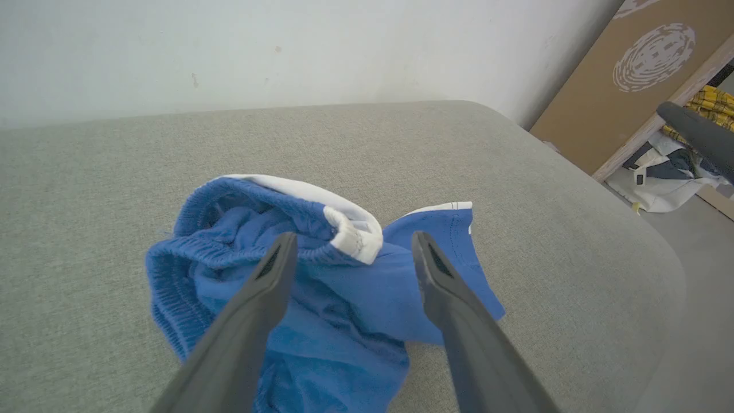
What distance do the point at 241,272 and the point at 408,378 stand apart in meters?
0.132

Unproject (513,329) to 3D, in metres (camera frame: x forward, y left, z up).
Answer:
(0.229, -0.121, -0.092)

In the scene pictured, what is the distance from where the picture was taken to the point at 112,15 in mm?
315

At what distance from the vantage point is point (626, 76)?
717 millimetres

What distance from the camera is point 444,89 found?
0.703 metres

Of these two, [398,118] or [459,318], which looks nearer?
[459,318]

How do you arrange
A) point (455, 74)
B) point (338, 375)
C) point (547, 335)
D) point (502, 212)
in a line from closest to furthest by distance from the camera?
point (338, 375) < point (547, 335) < point (502, 212) < point (455, 74)

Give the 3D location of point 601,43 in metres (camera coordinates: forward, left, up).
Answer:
(0.761, -0.668, 0.498)

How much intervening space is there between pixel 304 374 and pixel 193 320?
6.0cm

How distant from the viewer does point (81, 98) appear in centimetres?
35.6

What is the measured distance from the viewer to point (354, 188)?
297mm

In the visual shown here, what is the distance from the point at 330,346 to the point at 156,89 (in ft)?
1.527

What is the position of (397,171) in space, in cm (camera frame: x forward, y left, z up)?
(34.1, -3.7, 5.7)

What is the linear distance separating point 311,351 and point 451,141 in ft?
1.290

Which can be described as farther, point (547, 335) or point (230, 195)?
point (547, 335)

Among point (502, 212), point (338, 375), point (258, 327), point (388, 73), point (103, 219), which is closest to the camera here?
point (258, 327)

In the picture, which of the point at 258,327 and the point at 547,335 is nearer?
the point at 258,327

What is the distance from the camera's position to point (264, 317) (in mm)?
75

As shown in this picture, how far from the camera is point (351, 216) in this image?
0.474ft

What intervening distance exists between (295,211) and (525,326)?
21.6cm

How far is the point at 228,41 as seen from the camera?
39.9 centimetres

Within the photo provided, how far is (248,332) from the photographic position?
6.6cm

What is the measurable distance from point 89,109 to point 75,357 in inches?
15.52
